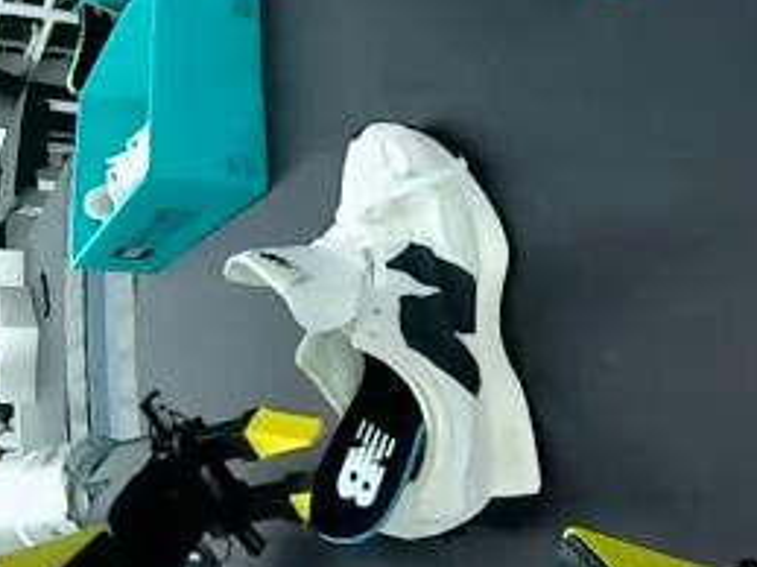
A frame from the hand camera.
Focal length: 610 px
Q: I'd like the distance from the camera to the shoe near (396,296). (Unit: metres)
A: Approx. 0.362 metres
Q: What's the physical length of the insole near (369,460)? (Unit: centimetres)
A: Approx. 10.0 centimetres
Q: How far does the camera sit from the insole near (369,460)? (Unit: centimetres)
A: Approx. 35.1 centimetres
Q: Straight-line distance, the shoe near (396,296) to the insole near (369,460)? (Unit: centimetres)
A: Approx. 9.7 centimetres
